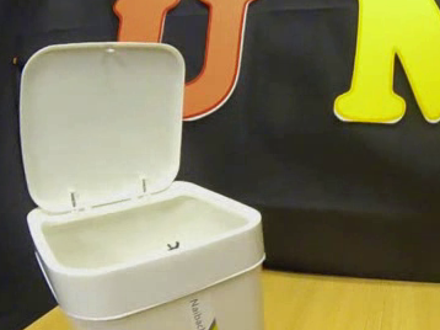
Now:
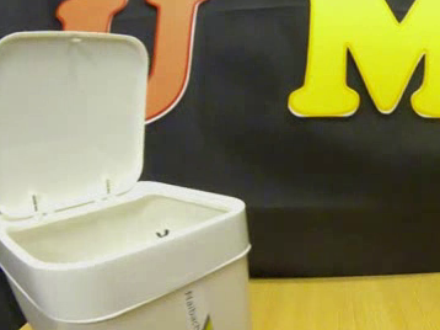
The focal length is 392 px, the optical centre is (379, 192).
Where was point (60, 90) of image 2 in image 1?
[96, 98]
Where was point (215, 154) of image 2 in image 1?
[260, 153]
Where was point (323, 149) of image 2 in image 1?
[368, 155]
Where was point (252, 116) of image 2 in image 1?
[298, 117]
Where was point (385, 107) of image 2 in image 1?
[432, 116]
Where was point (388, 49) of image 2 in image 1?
[439, 56]
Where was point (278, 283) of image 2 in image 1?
[315, 280]
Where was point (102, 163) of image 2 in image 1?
[138, 163]
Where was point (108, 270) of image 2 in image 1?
[117, 277]
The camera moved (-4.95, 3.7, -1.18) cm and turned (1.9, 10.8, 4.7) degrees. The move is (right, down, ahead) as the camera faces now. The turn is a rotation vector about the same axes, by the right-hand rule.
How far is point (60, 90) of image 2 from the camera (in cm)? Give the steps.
Same point in image 1: (96, 98)
Lens distortion: too large to triangulate
Depth by eye: about 27.5 cm
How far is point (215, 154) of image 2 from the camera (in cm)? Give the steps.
Same point in image 1: (260, 153)
Lens distortion: too large to triangulate
Depth by eye: about 59.3 cm
